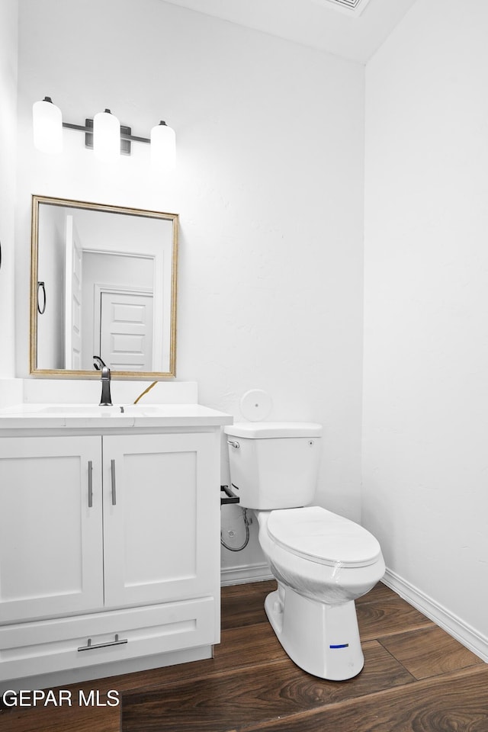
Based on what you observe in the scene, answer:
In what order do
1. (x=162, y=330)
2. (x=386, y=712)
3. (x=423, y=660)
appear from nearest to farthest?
1. (x=386, y=712)
2. (x=423, y=660)
3. (x=162, y=330)

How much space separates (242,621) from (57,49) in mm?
2362

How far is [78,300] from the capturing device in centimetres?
178

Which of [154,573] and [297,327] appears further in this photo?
[297,327]

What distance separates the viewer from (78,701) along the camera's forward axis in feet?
4.16

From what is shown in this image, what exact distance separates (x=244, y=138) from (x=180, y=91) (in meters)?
0.33

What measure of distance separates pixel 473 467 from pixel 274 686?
973 mm

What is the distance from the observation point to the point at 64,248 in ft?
5.78

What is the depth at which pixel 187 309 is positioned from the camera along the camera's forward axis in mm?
1931

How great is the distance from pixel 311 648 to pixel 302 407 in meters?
0.99

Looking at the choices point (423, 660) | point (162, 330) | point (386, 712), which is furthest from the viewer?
point (162, 330)

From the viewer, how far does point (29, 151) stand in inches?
67.4

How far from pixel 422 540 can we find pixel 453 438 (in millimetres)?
462

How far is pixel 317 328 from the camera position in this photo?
7.02ft

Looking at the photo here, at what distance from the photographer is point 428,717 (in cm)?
122

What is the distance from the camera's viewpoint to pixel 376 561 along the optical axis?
1.32 m

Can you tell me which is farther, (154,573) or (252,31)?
(252,31)

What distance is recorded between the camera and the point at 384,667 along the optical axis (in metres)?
1.43

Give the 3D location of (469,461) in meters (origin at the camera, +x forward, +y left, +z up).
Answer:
(1.57, -0.81, -0.34)

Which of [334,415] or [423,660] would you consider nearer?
[423,660]

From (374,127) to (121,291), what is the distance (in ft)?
4.82

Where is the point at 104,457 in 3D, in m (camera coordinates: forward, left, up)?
(1.32, 0.42, -0.28)

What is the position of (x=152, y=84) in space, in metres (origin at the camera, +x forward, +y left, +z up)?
(1.88, 0.39, 1.21)
